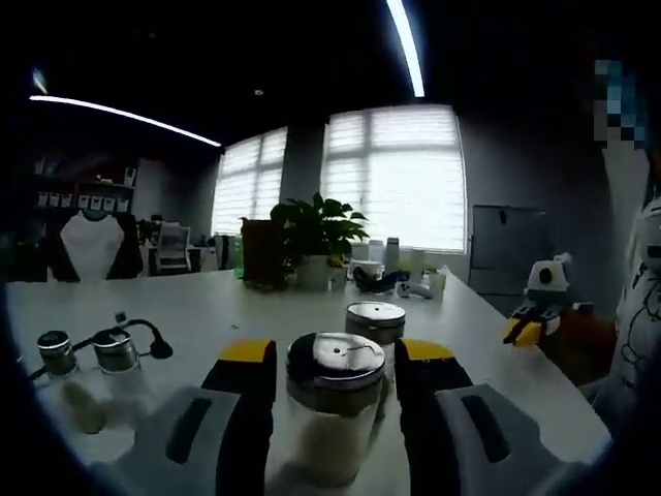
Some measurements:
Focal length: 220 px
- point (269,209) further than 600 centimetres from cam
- no
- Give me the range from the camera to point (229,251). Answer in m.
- Depth: 1.467 metres.
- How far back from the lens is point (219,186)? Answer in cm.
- Estimated at 365.4 centimetres.
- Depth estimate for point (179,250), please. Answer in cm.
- It's 219.2 centimetres away.
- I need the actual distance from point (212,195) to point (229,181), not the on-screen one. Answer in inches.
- approx 19.8 inches
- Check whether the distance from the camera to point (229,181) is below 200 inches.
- yes
